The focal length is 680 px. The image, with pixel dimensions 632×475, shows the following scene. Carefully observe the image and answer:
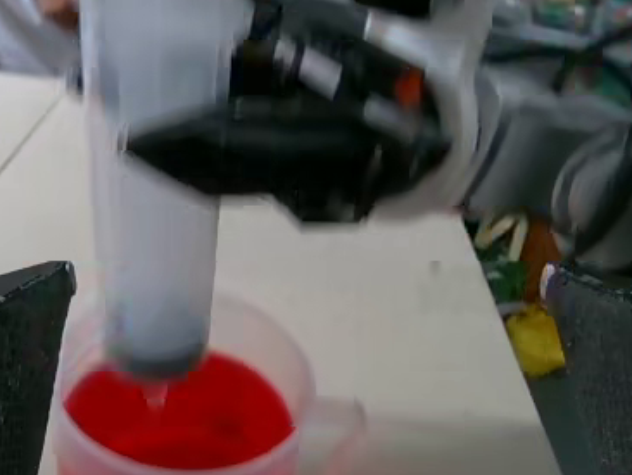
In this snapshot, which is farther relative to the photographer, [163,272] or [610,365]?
[163,272]

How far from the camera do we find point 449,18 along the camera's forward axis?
22.3 centimetres

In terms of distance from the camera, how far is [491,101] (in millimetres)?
262

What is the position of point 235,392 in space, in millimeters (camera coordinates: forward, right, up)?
(272, -32, -63)

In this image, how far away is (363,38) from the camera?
9.08 inches

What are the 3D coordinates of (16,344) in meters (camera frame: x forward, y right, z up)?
(0.077, -0.035, -0.013)

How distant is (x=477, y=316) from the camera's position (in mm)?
486

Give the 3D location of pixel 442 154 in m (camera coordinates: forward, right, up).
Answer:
(0.226, 0.041, 0.027)

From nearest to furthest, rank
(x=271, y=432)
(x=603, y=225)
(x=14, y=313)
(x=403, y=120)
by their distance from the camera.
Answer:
(x=14, y=313) → (x=403, y=120) → (x=271, y=432) → (x=603, y=225)

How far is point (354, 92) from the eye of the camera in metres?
0.217

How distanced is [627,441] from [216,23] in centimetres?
13.4

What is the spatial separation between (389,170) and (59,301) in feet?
0.441

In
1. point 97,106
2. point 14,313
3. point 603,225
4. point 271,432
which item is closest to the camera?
point 14,313

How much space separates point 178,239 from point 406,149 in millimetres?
73

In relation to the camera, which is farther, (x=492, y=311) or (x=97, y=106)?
(x=492, y=311)

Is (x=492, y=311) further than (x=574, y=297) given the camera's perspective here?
Yes

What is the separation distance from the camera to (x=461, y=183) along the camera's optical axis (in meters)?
0.260

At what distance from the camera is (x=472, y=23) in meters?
0.229

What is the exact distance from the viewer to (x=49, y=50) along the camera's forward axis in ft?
3.096

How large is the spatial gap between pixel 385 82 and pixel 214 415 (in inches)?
5.78

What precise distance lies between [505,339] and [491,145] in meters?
0.237

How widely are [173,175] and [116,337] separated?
72 millimetres

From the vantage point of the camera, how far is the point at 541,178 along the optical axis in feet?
0.952
